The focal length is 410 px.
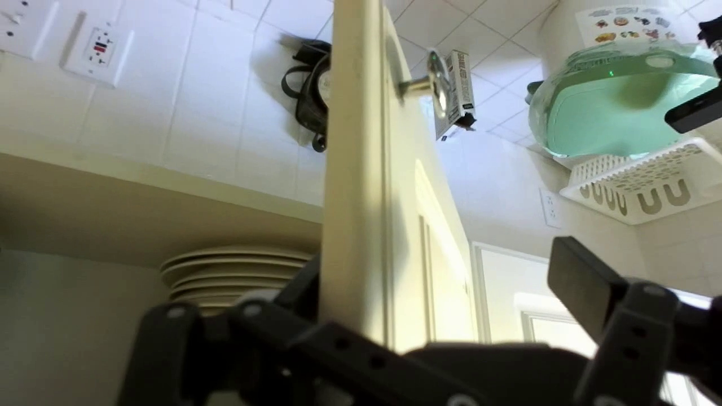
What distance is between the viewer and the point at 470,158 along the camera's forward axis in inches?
41.22

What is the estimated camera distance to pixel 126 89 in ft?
2.125

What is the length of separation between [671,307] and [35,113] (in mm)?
718

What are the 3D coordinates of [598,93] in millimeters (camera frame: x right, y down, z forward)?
(374, -175, 657)

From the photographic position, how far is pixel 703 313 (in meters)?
0.112

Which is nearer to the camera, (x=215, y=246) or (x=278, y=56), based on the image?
(x=215, y=246)

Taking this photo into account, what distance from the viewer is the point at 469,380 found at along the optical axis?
0.085 metres

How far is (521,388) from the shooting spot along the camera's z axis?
83 millimetres

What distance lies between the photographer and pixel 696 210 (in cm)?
130.2

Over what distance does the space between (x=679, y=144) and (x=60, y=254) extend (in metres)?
1.224

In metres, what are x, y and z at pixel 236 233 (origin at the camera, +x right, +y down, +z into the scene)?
(-0.131, 0.031, 0.430)

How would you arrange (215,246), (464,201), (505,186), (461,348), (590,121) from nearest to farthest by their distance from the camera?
1. (461,348)
2. (215,246)
3. (590,121)
4. (464,201)
5. (505,186)

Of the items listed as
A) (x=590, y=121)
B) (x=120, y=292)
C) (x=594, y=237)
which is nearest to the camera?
(x=120, y=292)

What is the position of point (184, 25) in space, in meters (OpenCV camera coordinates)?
(-0.319, -0.319, 0.742)

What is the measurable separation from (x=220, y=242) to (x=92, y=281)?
0.653 ft

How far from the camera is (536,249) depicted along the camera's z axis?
1.065 m

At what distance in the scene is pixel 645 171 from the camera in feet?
4.196

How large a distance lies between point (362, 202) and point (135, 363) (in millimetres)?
73

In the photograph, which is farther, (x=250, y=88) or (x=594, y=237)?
(x=594, y=237)

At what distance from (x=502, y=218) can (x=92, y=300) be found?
864mm

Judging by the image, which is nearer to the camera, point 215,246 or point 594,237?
point 215,246

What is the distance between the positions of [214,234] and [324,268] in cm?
34.1

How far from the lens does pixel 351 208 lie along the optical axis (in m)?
0.131
